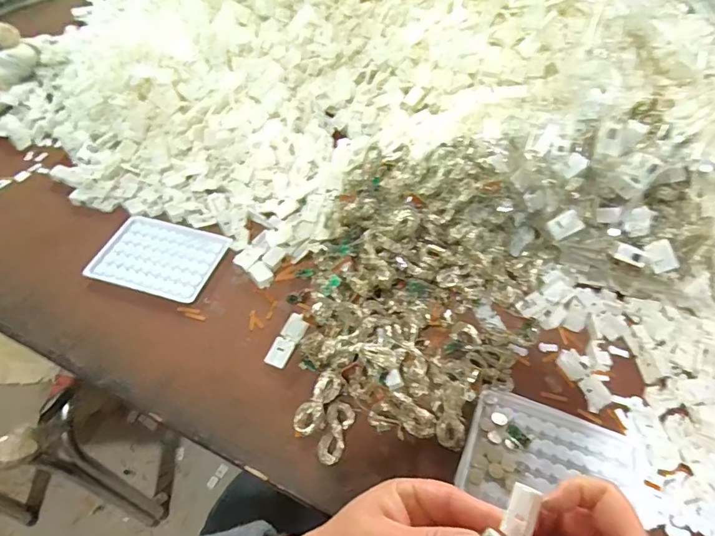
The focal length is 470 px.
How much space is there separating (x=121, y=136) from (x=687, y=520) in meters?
0.719

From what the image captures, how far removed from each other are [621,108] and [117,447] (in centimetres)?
126.0

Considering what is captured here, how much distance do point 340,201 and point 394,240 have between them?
0.088 m

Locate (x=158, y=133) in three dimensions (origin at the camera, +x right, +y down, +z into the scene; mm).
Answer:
(-263, -178, 621)

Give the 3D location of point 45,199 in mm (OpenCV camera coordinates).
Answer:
(-395, -87, 597)

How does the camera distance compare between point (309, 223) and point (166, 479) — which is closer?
point (309, 223)

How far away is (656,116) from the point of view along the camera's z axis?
459 mm

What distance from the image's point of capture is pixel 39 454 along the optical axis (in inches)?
27.60

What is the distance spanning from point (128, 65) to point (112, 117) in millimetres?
74

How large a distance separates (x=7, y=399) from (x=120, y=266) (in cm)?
38.6

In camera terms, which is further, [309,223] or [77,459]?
[77,459]

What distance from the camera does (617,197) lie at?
42.7 centimetres

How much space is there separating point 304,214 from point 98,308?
23.8 centimetres

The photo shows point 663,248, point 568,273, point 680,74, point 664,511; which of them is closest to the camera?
point 664,511

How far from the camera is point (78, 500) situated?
1056 mm

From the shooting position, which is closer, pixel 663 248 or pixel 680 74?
pixel 663 248

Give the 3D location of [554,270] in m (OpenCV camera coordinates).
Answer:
(0.204, 0.003, 0.489)

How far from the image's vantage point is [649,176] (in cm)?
41.6

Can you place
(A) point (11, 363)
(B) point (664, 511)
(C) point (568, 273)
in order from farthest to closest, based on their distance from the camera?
(A) point (11, 363)
(C) point (568, 273)
(B) point (664, 511)

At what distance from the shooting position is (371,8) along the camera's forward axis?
720 millimetres

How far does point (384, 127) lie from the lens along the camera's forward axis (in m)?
0.624

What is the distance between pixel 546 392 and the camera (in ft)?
1.409

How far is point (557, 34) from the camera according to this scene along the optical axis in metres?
0.568
